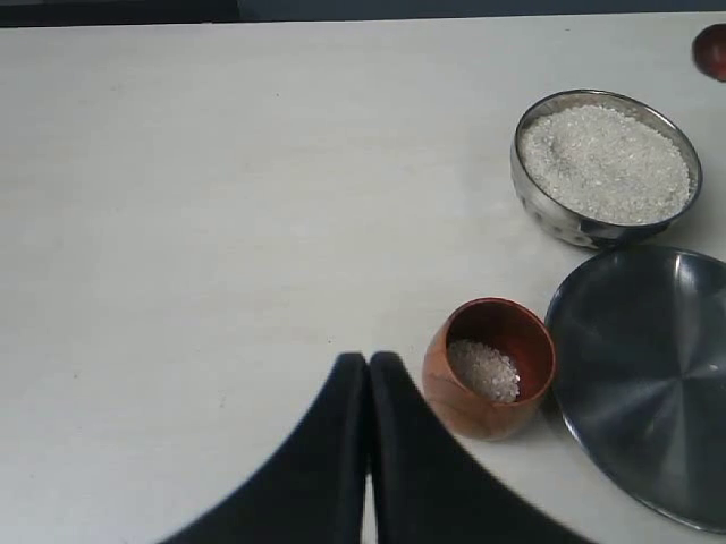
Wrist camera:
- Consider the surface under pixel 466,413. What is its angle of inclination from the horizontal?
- 84 deg
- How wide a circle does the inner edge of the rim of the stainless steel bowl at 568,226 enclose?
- 5 inches
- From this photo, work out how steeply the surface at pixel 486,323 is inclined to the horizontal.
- 89 deg
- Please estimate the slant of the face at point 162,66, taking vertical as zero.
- 90 deg
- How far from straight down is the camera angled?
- 31 deg
